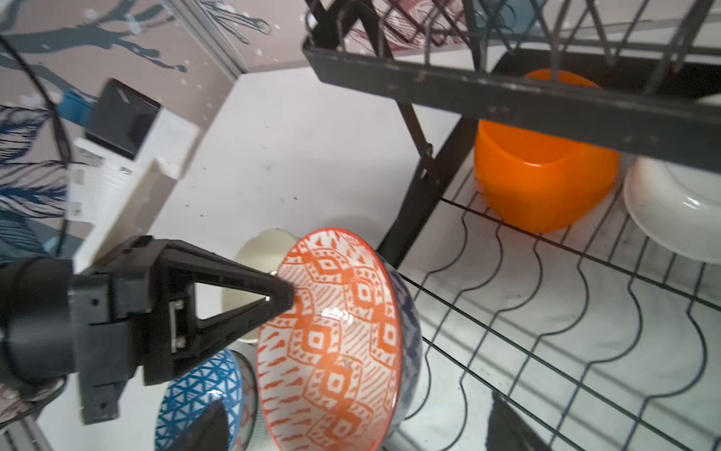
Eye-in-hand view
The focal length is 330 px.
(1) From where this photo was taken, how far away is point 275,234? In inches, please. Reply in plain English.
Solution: From the viewpoint of this photo, point 275,234 is 14.5 inches away.
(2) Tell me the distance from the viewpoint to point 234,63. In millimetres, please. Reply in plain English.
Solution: The camera is separated from point 234,63 by 757 millimetres.
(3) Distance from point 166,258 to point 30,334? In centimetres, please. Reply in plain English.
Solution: The distance separating point 30,334 and point 166,258 is roughly 6.5 centimetres.
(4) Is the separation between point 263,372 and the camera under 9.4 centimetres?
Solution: No.
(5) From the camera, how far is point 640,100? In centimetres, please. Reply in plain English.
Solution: The distance from the camera to point 640,100 is 8.4 centimetres.
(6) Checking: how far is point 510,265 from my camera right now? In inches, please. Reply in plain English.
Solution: From the viewpoint of this photo, point 510,265 is 11.9 inches away.
